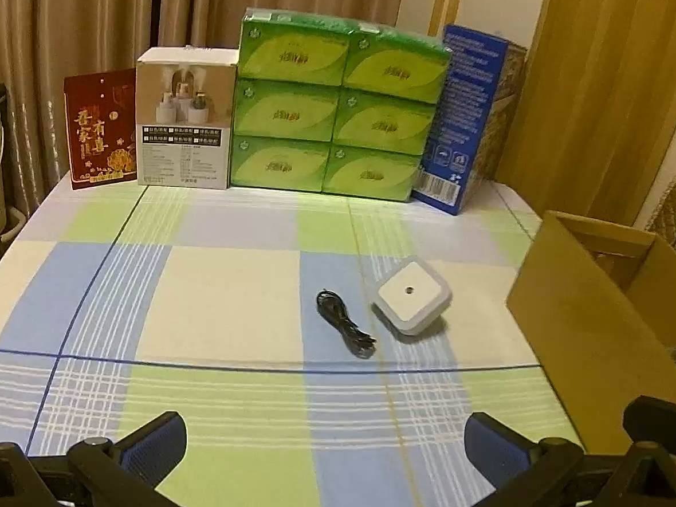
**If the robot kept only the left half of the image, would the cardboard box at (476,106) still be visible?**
no

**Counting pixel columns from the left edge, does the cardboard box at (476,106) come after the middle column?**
yes

